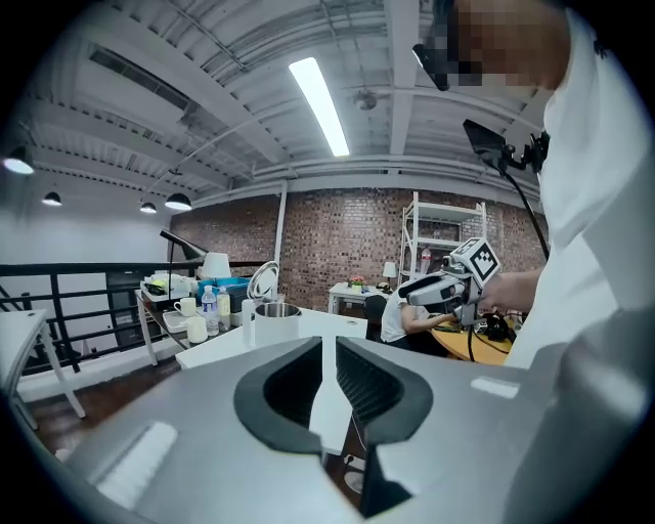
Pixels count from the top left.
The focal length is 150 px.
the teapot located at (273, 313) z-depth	48cm.
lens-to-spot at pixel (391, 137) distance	151cm.
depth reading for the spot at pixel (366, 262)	246cm.
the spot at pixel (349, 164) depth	216cm.
